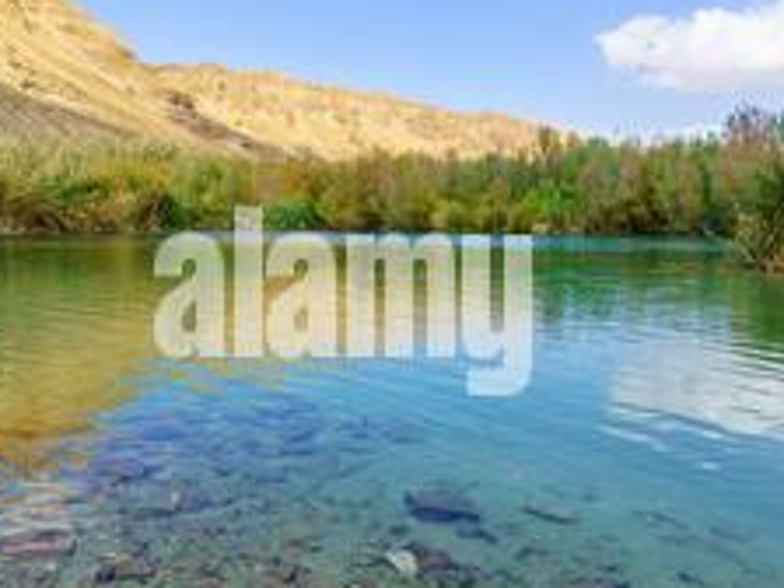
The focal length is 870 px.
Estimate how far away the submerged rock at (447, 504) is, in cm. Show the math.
Opposite edges: (404, 505), (476, 507)
Real span ≈ 35.0 cm
Span in the image = sqrt((476 - 404)^2 + (507 - 505)^2) = 72 px
Distance = focal length * real span / span in the image = 870 * 35.0 / 72 = 422.9 cm
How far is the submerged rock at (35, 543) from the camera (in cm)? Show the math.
Opposite edges: (1, 547), (77, 541)
Real span ≈ 31.1 cm
Span in the image = sqrt((77 - 1)^2 + (547 - 541)^2) = 76 px
Distance = focal length * real span / span in the image = 870 * 31.1 / 76 = 356.0 cm
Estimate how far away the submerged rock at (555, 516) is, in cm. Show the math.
Opposite edges: (522, 509), (579, 523)
Real span ≈ 27.2 cm
Span in the image = sqrt((579 - 522)^2 + (523 - 509)^2) = 59 px
Distance = focal length * real span / span in the image = 870 * 27.2 / 59 = 401.1 cm
